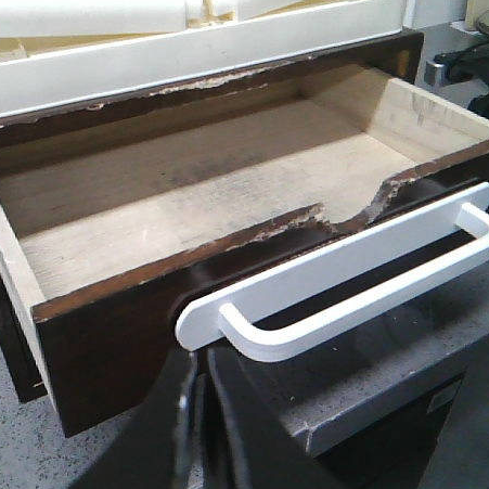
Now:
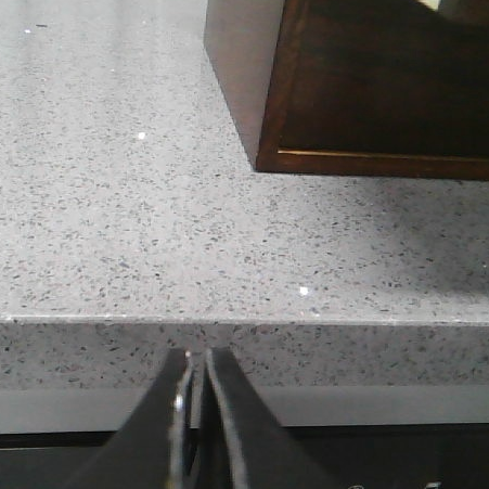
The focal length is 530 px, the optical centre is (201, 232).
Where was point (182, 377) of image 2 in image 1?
on the gripper
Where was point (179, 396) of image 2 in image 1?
on the gripper
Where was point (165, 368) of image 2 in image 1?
on the gripper
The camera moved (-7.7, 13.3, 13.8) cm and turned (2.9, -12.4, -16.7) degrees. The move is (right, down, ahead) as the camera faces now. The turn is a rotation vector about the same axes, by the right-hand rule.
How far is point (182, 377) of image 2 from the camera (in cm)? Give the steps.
Same point in image 1: it moves with the camera, so can't triangulate
Estimated depth ≈ 9.4 cm
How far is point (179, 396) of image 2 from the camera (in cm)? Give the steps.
Same point in image 1: it moves with the camera, so can't triangulate
Estimated depth ≈ 8.7 cm
